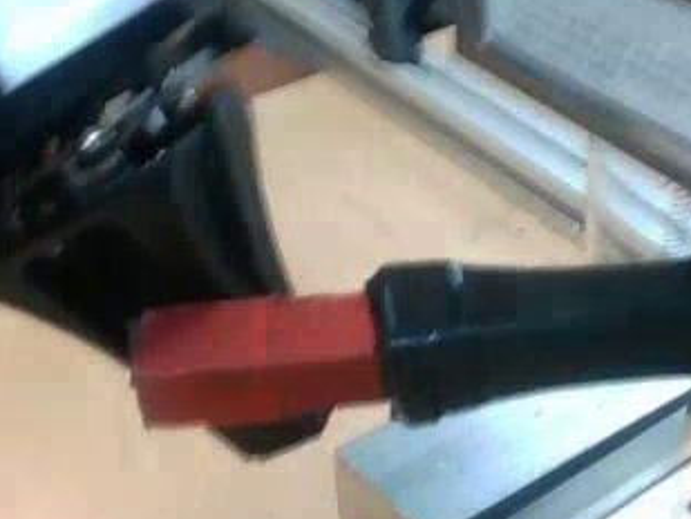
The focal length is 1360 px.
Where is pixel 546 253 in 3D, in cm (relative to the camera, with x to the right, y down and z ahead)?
(8.9, -0.3, 60.2)

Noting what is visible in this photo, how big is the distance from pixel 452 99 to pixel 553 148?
64 mm

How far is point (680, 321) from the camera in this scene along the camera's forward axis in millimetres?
284

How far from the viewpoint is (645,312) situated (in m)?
0.283

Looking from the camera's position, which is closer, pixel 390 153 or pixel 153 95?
pixel 153 95

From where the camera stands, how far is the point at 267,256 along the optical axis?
29.1cm

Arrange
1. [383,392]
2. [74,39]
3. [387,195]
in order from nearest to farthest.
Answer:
[74,39], [383,392], [387,195]

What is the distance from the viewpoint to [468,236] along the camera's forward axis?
61.6 cm

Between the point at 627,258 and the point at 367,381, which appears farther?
the point at 627,258

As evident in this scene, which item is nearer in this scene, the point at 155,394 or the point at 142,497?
the point at 155,394

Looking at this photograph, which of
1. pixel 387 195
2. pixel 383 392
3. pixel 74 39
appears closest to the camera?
pixel 74 39

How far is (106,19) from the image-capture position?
262mm

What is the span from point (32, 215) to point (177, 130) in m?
0.038

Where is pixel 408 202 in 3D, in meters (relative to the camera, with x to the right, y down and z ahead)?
(0.029, -0.027, 0.639)

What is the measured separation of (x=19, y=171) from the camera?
25.4 centimetres

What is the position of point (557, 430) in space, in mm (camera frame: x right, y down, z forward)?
(69, 56, 441)

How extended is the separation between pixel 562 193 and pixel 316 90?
17.4 centimetres

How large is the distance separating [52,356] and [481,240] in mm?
192

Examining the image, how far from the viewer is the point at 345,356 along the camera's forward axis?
0.279 m

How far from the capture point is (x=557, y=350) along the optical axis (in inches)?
11.03

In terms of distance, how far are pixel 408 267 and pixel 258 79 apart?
1.554ft

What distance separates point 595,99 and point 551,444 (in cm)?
20.2

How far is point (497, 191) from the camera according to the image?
641 millimetres
